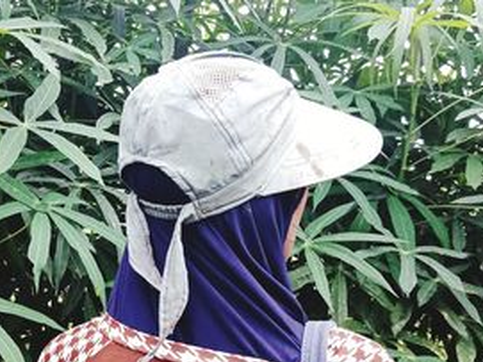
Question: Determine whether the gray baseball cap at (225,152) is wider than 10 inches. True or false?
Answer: False

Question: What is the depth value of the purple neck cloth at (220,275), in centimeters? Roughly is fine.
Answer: I'd say 136 centimeters.

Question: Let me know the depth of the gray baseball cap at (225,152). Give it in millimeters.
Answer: 1357 millimeters, roughly.

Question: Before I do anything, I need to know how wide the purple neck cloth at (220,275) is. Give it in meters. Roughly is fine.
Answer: Looks like 0.25 meters.

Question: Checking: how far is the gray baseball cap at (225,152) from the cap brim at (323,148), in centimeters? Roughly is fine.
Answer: roughly 15 centimeters

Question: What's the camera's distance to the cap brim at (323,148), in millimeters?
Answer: Looks like 1463 millimeters.

